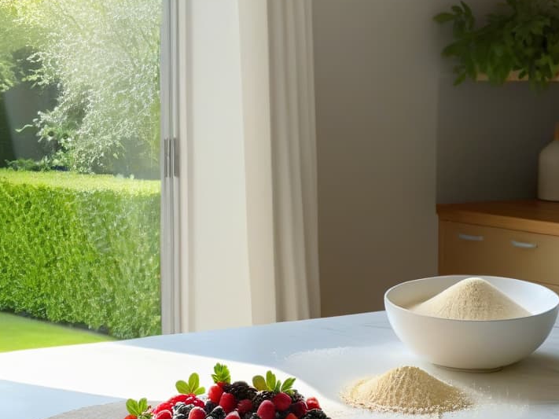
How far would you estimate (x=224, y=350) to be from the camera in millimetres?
2011

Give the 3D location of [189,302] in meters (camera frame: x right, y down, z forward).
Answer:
(-0.37, 0.38, 4.01)

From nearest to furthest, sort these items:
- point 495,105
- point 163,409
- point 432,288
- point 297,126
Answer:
1. point 163,409
2. point 432,288
3. point 297,126
4. point 495,105

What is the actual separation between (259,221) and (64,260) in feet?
2.57

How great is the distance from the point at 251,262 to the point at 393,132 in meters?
1.00

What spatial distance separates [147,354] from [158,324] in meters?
2.08

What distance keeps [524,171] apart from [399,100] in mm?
862

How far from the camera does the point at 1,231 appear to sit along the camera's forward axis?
372 cm

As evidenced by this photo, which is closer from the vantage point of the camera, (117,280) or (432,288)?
(432,288)

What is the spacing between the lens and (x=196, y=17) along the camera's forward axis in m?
3.92

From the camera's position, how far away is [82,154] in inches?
151

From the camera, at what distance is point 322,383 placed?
1781mm

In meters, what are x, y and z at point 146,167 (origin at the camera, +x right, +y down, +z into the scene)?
(-0.54, -0.17, 3.95)

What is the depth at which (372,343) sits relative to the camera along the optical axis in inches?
80.5

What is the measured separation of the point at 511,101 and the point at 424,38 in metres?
0.60

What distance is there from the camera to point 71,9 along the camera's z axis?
3.76 meters

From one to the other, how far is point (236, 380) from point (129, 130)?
2.29 m

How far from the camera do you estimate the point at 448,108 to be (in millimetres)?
4513

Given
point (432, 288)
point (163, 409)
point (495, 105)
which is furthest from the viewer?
point (495, 105)

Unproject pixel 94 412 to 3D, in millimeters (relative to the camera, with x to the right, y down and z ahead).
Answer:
(-305, 335, 1615)

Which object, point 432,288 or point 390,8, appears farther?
point 390,8

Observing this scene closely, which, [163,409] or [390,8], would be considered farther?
[390,8]

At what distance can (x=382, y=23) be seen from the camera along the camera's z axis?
168 inches
